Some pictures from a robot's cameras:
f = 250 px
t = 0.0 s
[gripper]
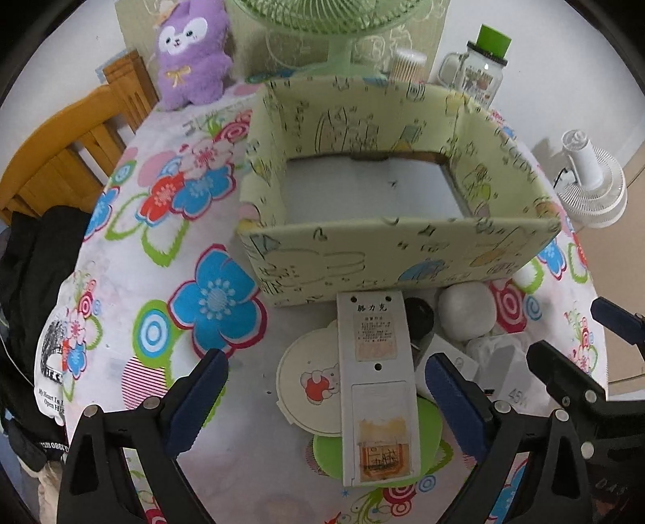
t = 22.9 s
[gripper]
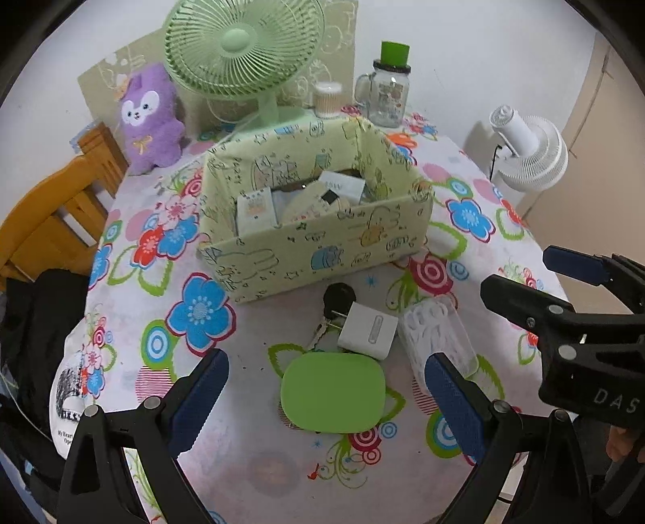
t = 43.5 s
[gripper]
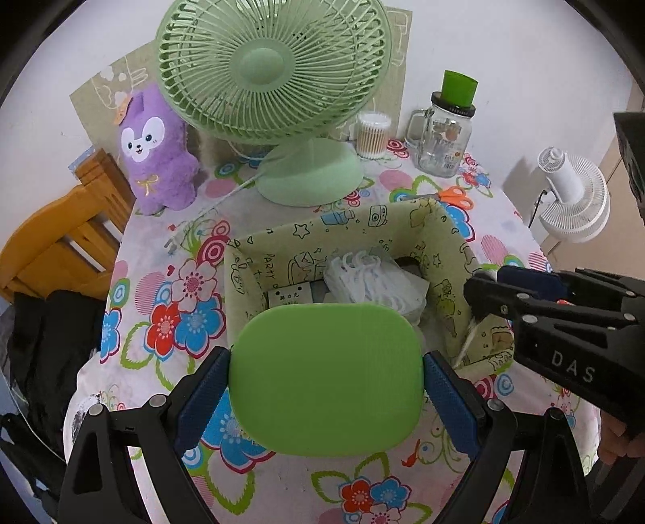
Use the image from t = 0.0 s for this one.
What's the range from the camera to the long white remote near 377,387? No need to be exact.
5in.
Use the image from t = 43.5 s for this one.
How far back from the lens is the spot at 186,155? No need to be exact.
12in.
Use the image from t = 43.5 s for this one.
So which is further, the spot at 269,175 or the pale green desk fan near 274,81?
The spot at 269,175.
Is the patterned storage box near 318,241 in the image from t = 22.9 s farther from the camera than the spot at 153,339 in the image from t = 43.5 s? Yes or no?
No.
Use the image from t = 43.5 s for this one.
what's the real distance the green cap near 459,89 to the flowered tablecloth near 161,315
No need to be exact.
20in.
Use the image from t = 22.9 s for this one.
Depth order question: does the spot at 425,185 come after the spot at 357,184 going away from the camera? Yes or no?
No.
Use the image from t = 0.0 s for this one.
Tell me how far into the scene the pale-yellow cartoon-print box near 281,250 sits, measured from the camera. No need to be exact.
4in.
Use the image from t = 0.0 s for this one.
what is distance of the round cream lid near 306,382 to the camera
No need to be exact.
6in.
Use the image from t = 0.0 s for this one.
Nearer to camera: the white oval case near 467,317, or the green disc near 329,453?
The green disc.
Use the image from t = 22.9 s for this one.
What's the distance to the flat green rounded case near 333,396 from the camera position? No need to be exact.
8in.
